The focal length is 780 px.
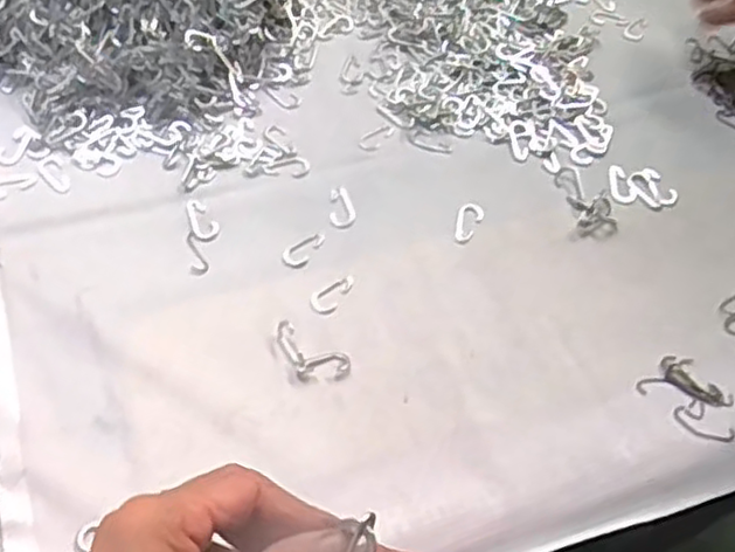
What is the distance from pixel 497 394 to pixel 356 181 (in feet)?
0.664

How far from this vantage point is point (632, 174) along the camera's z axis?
653 mm

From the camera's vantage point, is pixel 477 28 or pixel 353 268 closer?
pixel 353 268

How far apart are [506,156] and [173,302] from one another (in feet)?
0.969

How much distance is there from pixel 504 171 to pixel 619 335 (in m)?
0.163

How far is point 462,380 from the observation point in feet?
1.744

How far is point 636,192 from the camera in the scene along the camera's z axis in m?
0.642

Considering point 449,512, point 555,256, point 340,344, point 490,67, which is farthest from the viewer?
point 490,67

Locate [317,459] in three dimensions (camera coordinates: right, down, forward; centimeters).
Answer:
(-3.2, 11.5, 49.3)

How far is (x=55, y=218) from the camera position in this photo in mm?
577

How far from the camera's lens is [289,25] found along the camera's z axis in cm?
70.6

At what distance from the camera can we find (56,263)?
0.555 m

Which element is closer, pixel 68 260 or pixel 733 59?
pixel 68 260

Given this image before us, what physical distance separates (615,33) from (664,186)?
0.187 meters

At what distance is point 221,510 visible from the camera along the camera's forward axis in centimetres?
26.8

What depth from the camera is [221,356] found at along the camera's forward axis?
0.524 meters

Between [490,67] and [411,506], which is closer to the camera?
[411,506]

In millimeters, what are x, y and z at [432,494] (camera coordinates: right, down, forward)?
(40, 134, 486)

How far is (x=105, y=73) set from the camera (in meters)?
0.624

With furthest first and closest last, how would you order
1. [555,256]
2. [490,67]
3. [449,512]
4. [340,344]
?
[490,67] > [555,256] > [340,344] > [449,512]

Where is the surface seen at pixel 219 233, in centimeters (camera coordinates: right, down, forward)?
(-11.1, -3.2, 58.2)

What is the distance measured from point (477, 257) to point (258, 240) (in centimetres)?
16.4

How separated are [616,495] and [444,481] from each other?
10.8cm
